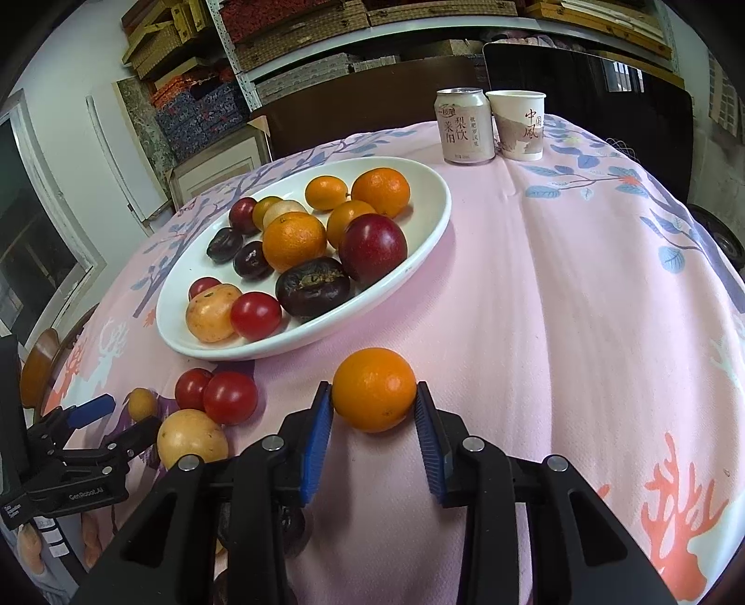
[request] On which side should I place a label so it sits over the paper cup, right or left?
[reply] Right.
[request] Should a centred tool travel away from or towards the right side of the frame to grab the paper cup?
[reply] Towards.
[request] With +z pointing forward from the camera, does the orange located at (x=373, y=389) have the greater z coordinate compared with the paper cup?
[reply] No.
